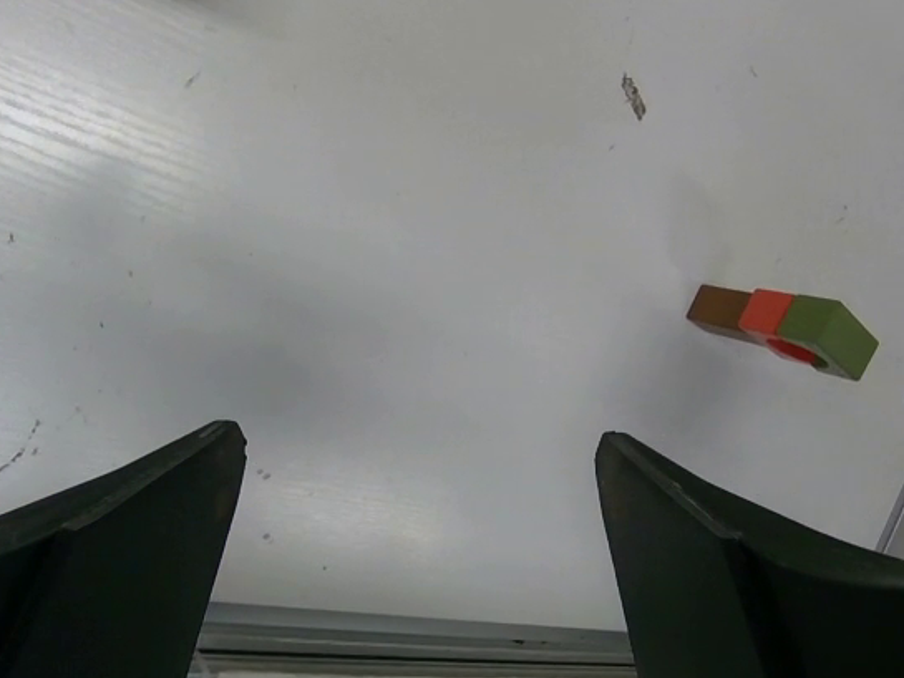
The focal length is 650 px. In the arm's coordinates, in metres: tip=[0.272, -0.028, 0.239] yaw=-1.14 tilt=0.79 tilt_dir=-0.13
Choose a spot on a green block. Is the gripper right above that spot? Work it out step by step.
Green block: at (816, 324)
Spot straight below the gripper: (231, 307)
Gap right in the image ≈ 0.327 m
Gap up in the image ≈ -0.015 m
Image right, in the arm's axes = (cos(yaw), sin(yaw)) = (cos(-1.14), sin(-1.14)) = (0.418, -0.909)
Image up, in the arm's axes = (-sin(yaw), cos(yaw)) = (0.909, 0.418)
Move = gap right × image right + gap up × image up = 0.327 × (0.418, -0.909) + (-0.015) × (0.909, 0.418) = (0.123, -0.304) m
Goal = tip + move = (0.272, -0.028) + (0.123, -0.304) = (0.395, -0.332) m
Distance to move = √(0.123² + (-0.304)²) = 0.328 m
Lined up (within 0.02 m)? 0.328 ≥ 0.02, so no
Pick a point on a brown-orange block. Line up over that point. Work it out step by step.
Brown-orange block: at (762, 319)
Spot straight below the gripper: (231, 307)
Gap right in the image ≈ 0.327 m
Gap up in the image ≈ -0.017 m
Image right, in the arm's axes = (cos(yaw), sin(yaw)) = (cos(-1.14), sin(-1.14)) = (0.418, -0.909)
Image up, in the arm's axes = (-sin(yaw), cos(yaw)) = (0.909, 0.418)
Move = gap right × image right + gap up × image up = 0.327 × (0.418, -0.909) + (-0.017) × (0.909, 0.418) = (0.121, -0.304) m
Goal = tip + move = (0.272, -0.028) + (0.121, -0.304) = (0.393, -0.332) m
Distance to move = √(0.121² + (-0.304)²) = 0.327 m
Lined up to begin with (within 0.02 m)? 0.327 ≥ 0.02, so no
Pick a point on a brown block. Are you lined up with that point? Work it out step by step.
Brown block: at (717, 307)
Spot straight below the gripper: (231, 307)
Gap right in the image ≈ 0.340 m
Gap up in the image ≈ -0.017 m
Image right, in the arm's axes = (cos(yaw), sin(yaw)) = (cos(-1.14), sin(-1.14)) = (0.418, -0.909)
Image up, in the arm's axes = (-sin(yaw), cos(yaw)) = (0.909, 0.418)
Move = gap right × image right + gap up × image up = 0.340 × (0.418, -0.909) + (-0.017) × (0.909, 0.418) = (0.127, -0.316) m
Goal = tip + move = (0.272, -0.028) + (0.127, -0.316) = (0.399, -0.344) m
Distance to move = √(0.127² + (-0.316)²) = 0.341 m
Lined up (within 0.02 m)? 0.341 ≥ 0.02, so no
